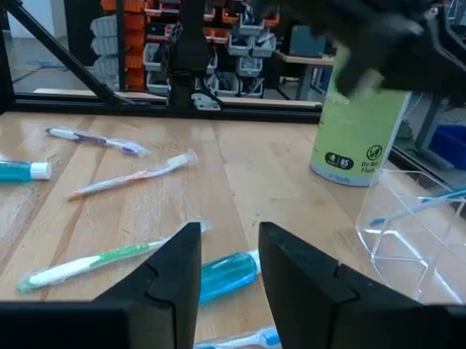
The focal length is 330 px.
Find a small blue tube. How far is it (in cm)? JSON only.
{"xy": [228, 273], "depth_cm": 29.2}
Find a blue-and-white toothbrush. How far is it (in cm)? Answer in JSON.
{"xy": [264, 338], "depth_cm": 24.9}
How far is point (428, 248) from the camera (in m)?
0.36
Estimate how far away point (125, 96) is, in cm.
73.9
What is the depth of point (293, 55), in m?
2.22
